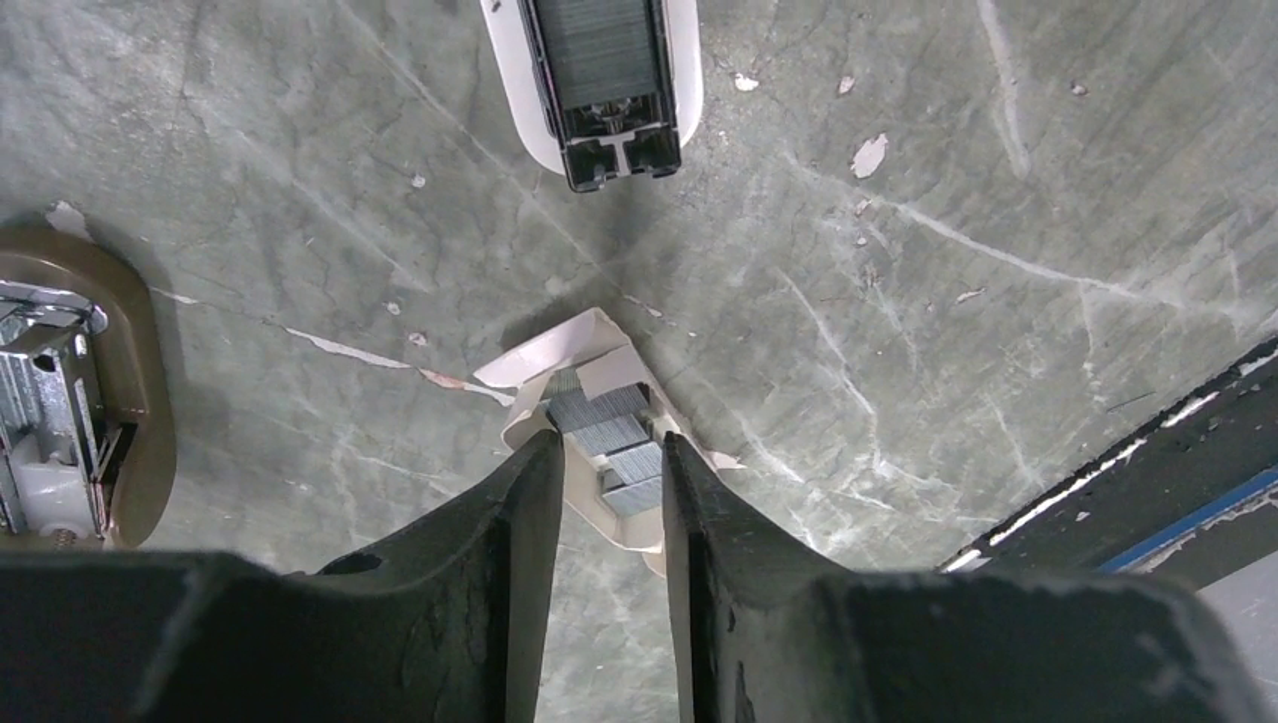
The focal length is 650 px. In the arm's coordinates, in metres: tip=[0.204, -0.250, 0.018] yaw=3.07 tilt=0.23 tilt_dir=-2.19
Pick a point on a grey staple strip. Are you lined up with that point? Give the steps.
Grey staple strip: pixel (618, 433)
Spot straight below the gripper: (609, 427)
Offset right in the picture: about 0.002 m
Offset up in the picture: about -0.002 m
Picture right, in the arm's axes = (cos(yaw), sin(yaw)) = (cos(3.07), sin(3.07)) = (-0.997, 0.072)
Picture up, in the arm's axes = (-sin(yaw), cos(yaw)) = (-0.072, -0.997)
Move = offset right * picture right + offset up * picture up = 0.002 * (-0.997, 0.072) + (-0.002) * (-0.072, -0.997) = (-0.002, 0.002) m
New position = tip + move = (0.204, -0.250) + (-0.002, 0.002) = (0.202, -0.248) m
Length of the move = sqrt((-0.002)^2 + 0.002^2) = 0.003 m
Lined up (within 0.02 m)? 0.003 < 0.02, so yes
